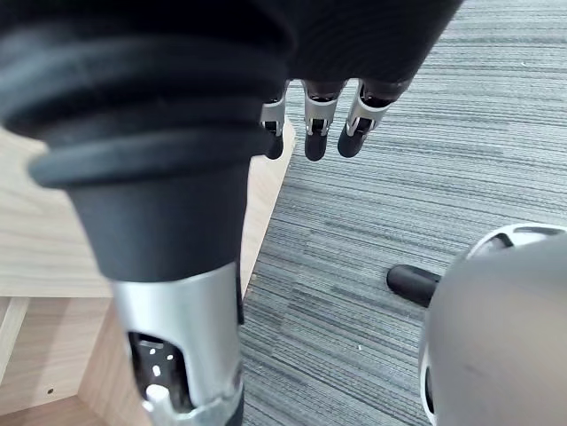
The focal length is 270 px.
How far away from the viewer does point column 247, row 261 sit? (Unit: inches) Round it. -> 26
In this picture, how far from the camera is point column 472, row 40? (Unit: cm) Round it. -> 61
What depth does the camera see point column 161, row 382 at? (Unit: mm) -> 55
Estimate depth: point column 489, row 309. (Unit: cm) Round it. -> 14
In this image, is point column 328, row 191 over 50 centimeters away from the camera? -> Yes
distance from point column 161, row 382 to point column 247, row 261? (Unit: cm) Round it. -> 60
